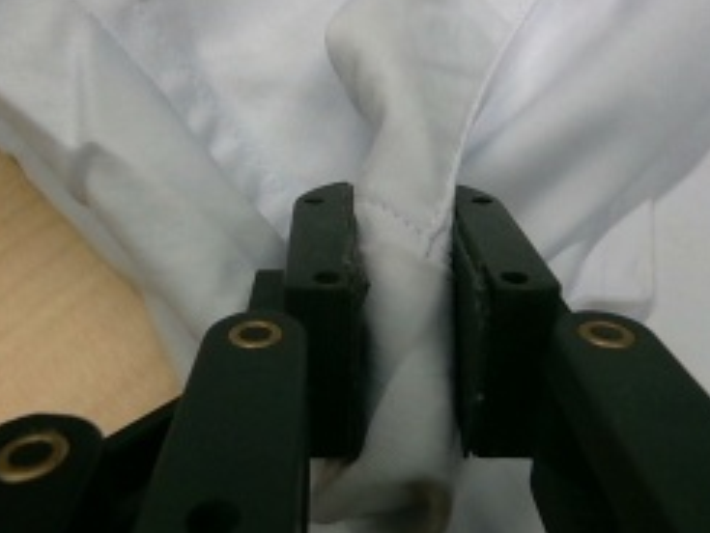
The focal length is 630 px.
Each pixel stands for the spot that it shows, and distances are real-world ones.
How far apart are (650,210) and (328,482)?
77 millimetres

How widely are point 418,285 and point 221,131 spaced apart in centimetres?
5.6

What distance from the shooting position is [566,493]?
73mm

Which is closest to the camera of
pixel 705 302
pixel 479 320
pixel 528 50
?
pixel 479 320

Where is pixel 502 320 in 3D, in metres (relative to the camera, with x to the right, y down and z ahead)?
(0.018, 0.007, 0.078)

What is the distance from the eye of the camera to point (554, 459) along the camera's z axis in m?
0.076

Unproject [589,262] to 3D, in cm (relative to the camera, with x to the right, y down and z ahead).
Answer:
(4.1, -0.1, 11.0)

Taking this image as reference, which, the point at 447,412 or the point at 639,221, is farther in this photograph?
the point at 639,221

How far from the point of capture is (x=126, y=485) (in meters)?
0.066

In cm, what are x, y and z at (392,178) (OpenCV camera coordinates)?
(0.6, -1.4, 10.2)

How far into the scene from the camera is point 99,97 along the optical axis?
0.356 feet

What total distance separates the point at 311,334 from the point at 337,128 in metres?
0.060

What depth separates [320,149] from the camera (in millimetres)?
124

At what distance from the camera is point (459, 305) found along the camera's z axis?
0.090 m

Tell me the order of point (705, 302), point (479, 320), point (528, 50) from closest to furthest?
point (479, 320) < point (705, 302) < point (528, 50)

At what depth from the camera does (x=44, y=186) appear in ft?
0.397

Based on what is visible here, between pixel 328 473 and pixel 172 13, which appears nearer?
pixel 328 473

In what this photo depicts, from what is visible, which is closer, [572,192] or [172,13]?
[572,192]

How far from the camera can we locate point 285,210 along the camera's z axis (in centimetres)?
11.4

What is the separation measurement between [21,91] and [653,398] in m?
0.107

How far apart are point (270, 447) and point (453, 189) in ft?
0.191

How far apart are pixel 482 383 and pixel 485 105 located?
6.3 centimetres

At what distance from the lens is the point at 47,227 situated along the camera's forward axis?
123 millimetres
